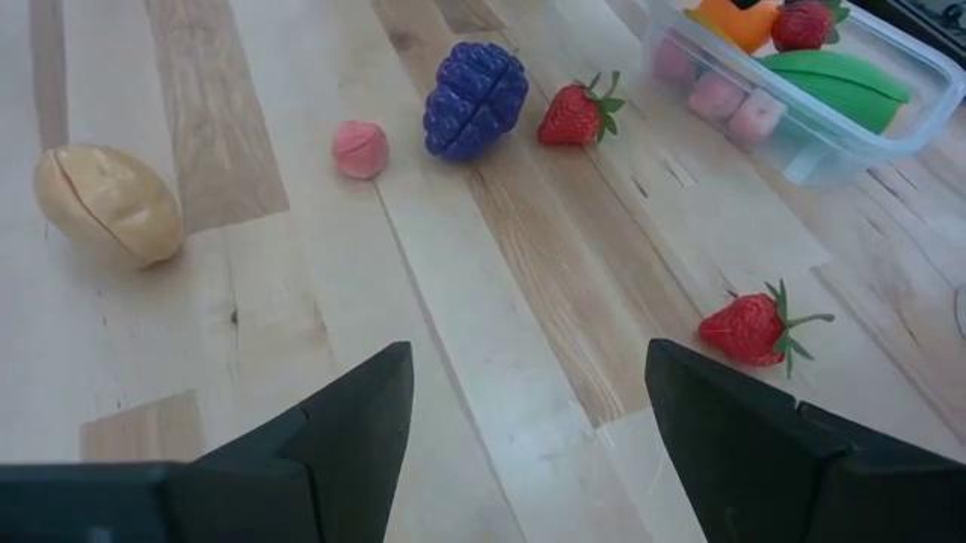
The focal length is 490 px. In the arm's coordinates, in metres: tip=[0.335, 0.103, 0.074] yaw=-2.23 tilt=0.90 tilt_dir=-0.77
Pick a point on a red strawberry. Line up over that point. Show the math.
Red strawberry: at (803, 29)
Going straight down, the gripper lands at: (476, 446)
Offset right in the image ≈ 0.190 m
Offset up in the image ≈ 0.238 m
Image right, in the arm's axes = (cos(yaw), sin(yaw)) = (cos(-2.23), sin(-2.23)) = (-0.612, -0.790)
Image up, in the arm's axes = (-sin(yaw), cos(yaw)) = (0.790, -0.612)
Move = offset right × image right + offset up × image up = 0.190 × (-0.612, -0.790) + 0.238 × (0.790, -0.612) = (0.072, -0.296) m
Goal = tip + move = (0.335, 0.103) + (0.072, -0.296) = (0.407, -0.193) m
Distance to move = √(0.072² + (-0.296)²) = 0.305 m
Lined up before the move (within 0.02 m)? 0.305 ≥ 0.02, so no
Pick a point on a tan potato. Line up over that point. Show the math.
Tan potato: at (106, 201)
Going straight down, the gripper lands at: (476, 446)
Offset right in the image ≈ -0.146 m
Offset up in the image ≈ 0.078 m
Image right, in the arm's axes = (cos(yaw), sin(yaw)) = (cos(-2.23), sin(-2.23)) = (-0.612, -0.790)
Image up, in the arm's axes = (-sin(yaw), cos(yaw)) = (0.790, -0.612)
Move = offset right × image right + offset up × image up = -0.146 × (-0.612, -0.790) + 0.078 × (0.790, -0.612) = (0.151, 0.068) m
Goal = tip + move = (0.335, 0.103) + (0.151, 0.068) = (0.486, 0.171) m
Distance to move = √(0.151² + 0.068²) = 0.166 m
Lined up before the move (within 0.02 m)? 0.166 ≥ 0.02, so no
